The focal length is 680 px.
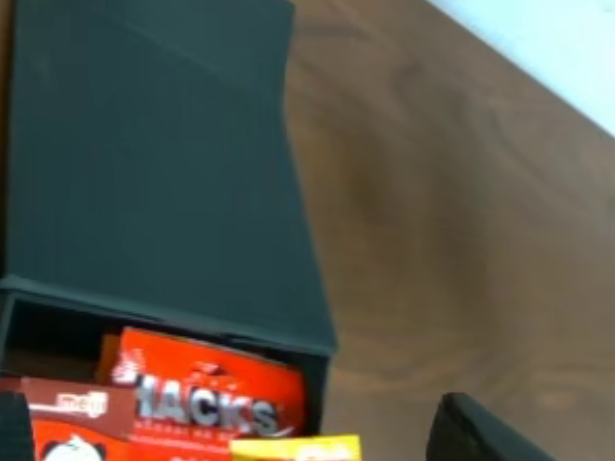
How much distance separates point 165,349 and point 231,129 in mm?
141

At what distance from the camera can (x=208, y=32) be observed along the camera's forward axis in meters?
0.424

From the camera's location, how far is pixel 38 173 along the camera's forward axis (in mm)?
282

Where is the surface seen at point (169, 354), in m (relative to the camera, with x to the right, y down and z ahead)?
(-0.071, 0.063, 0.342)

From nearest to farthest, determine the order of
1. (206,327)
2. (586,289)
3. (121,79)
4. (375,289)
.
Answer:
(206,327), (121,79), (375,289), (586,289)

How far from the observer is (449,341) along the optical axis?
0.630 metres

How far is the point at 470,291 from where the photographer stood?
0.658 metres

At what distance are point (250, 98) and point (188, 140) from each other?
0.082 meters

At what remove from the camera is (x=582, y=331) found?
845 millimetres

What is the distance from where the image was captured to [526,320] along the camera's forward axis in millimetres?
740

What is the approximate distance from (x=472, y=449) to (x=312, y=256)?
0.321m

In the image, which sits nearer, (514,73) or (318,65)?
(318,65)

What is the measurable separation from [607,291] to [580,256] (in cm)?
8.8

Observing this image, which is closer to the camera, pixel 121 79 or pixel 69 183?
pixel 69 183

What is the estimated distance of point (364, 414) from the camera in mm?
537

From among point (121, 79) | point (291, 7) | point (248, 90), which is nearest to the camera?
point (121, 79)

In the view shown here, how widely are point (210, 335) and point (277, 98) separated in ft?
0.595

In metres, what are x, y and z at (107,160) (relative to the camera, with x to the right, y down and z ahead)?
(-0.097, -0.033, 0.316)

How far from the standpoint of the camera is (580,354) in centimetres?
83.7

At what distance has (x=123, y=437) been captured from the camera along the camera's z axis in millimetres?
288

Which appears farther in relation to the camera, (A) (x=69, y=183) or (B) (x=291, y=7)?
(B) (x=291, y=7)

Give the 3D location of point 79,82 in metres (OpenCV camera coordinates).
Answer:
(-0.115, -0.075, 0.326)

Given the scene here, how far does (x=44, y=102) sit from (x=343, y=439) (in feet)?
0.736
